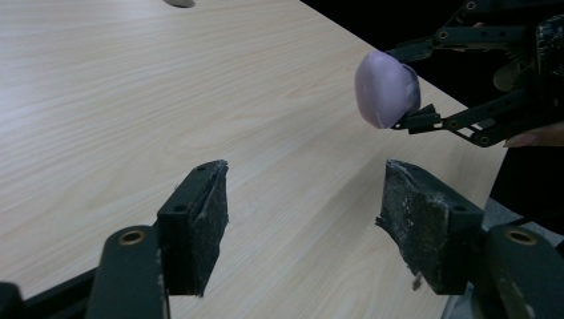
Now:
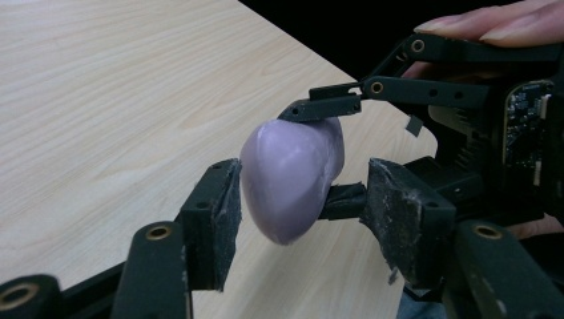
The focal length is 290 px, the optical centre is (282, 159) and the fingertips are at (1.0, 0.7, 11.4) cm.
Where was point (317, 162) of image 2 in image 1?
[404, 82]
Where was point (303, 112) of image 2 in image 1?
[394, 54]
